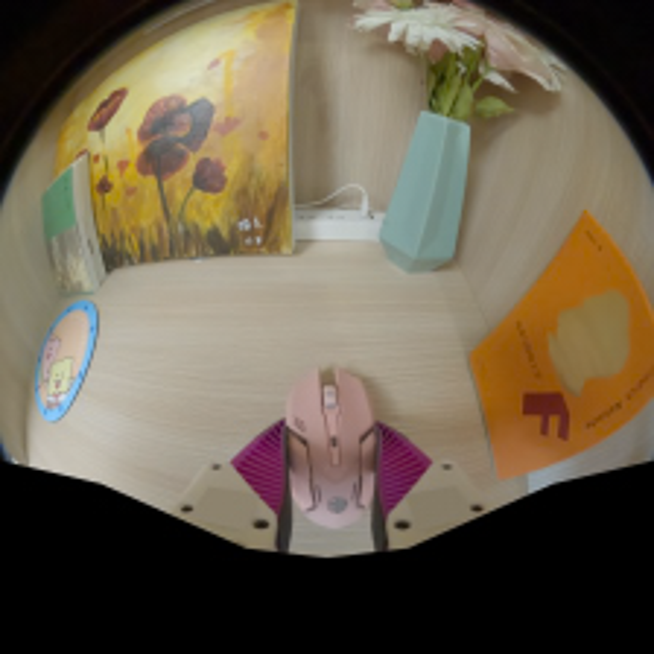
1. The spot at x=535, y=375 — depth in millimeters? A rough figure will do.
about 138 mm
2. Camera distance of the spot at x=170, y=150 in millimeters? A rough figure will do.
about 202 mm
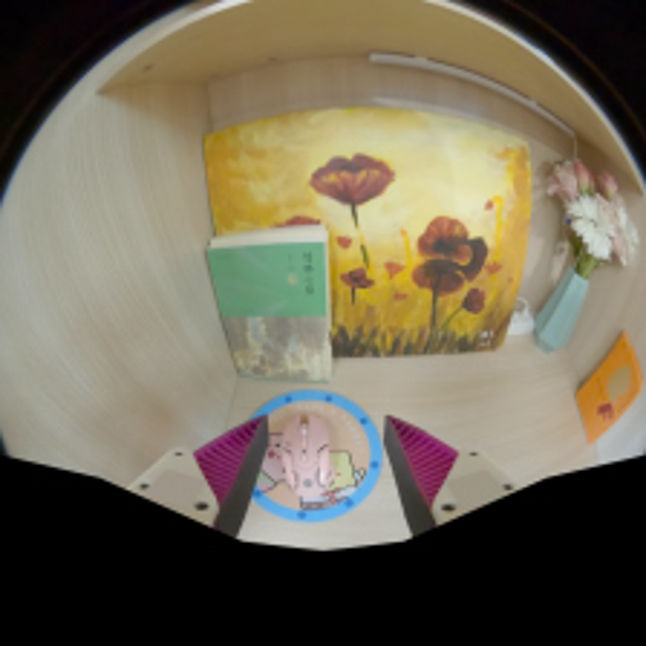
3. The spot at x=428, y=209 — depth in millimeters? A rough figure will do.
about 296 mm
4. Camera distance of the spot at x=312, y=174 in millimeters? A rough figure will do.
about 290 mm
